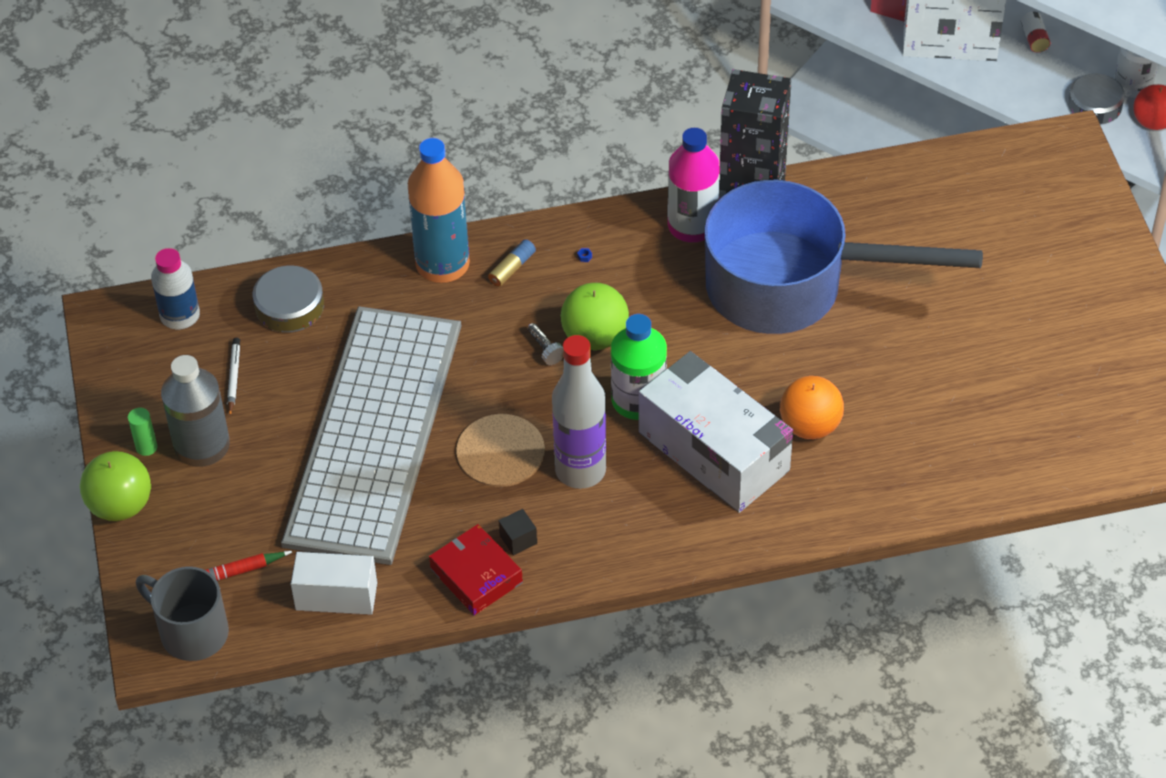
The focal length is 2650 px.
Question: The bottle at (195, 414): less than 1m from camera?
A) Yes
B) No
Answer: B

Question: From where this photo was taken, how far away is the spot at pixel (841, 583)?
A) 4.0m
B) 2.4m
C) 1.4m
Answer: A

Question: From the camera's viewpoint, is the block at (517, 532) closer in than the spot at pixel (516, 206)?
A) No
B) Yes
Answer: B

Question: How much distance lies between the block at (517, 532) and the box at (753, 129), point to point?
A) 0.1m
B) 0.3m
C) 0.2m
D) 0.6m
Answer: D

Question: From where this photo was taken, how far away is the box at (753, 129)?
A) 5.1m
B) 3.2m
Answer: B

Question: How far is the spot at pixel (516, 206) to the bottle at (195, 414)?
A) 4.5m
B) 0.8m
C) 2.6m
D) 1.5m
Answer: D

